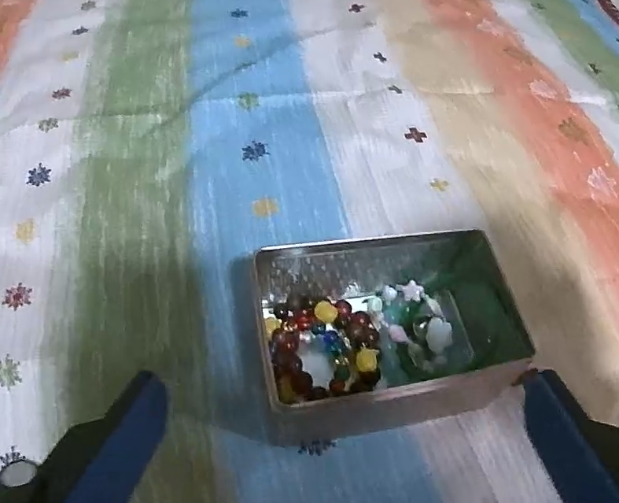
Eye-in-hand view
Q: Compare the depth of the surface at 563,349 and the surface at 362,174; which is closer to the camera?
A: The surface at 563,349.
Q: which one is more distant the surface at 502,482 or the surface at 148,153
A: The surface at 148,153.
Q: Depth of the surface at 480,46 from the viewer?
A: Around 520mm.
